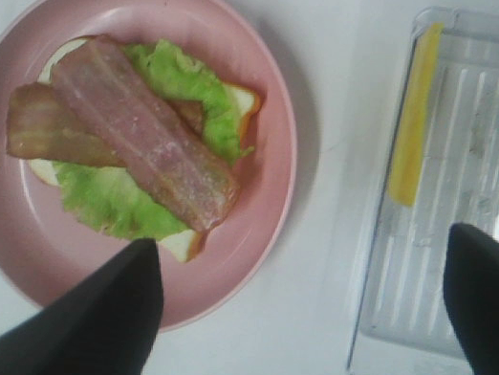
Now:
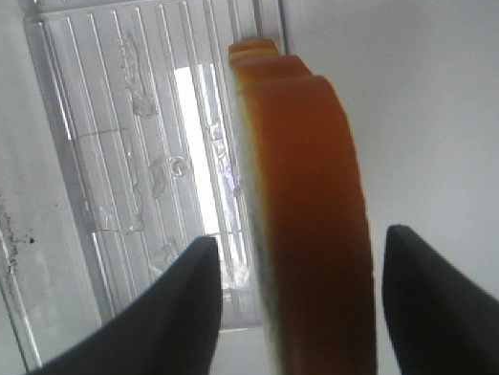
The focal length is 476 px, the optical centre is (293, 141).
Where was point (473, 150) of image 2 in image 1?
out of view
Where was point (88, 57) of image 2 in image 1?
[447, 100]
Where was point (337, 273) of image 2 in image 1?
out of view
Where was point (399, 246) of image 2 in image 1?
on the gripper
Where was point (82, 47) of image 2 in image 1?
[446, 91]
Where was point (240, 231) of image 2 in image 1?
out of view
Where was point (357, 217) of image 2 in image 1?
moved
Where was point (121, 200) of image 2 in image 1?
[425, 216]
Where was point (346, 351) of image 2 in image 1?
moved
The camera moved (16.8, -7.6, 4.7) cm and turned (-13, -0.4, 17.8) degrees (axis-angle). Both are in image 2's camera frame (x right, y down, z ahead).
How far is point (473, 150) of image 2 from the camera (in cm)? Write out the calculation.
Same point in image 1: out of view, so can't triangulate
Depth ≈ 22.2 cm
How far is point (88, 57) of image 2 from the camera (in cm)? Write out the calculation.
Same point in image 1: (447, 100)
Lens distortion: small
With the camera's turn undone = (447, 100) rotated by (13, 0.4, -17.8) degrees = (421, -61)
Disparity in x = 421 − 88 = 333 px
Pixels from centre = 421 − 293 = 128 px
Depth = (focal length × move right − pixels from centre × move ahead) / disparity = (476 × 16.8 − 128 × 4.7) / 333 = (7996.8 − 601.6) / 333 = 7395.2 / 333 = 22.2 cm
